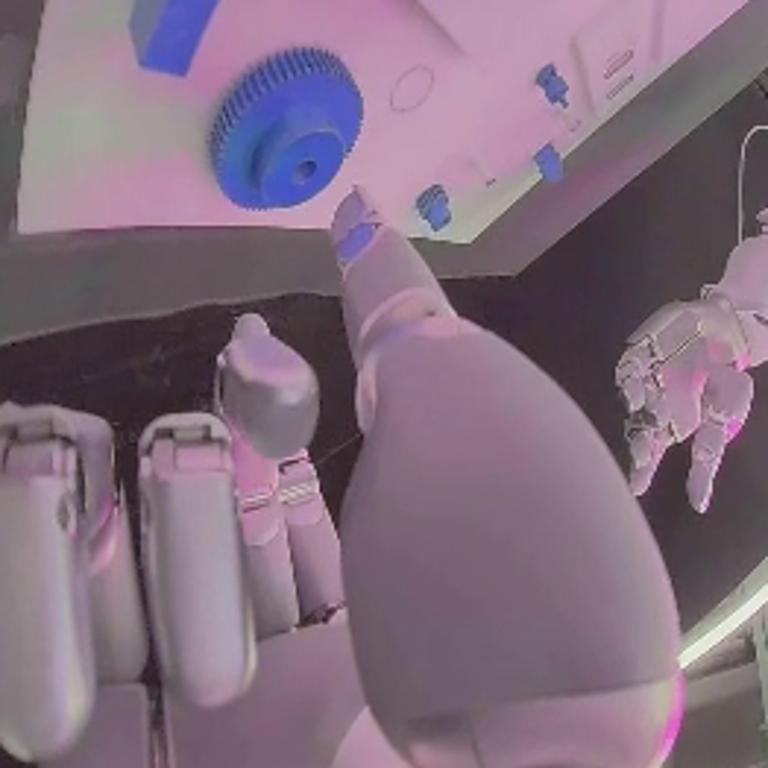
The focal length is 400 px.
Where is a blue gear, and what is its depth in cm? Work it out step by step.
Pixel: (291, 124)
Endpoints: (224, 192), (347, 70)
Size in the image = √((347 − 224)² + (192 − 70)²) = 173 px
Physical size ≈ 5.8 cm
Distance from the camera = focal length × physical size / size in the image = 400 × 5.8 / 173 = 13.4 cm
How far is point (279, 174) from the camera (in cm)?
13.4
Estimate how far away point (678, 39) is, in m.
0.209
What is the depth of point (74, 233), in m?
0.124
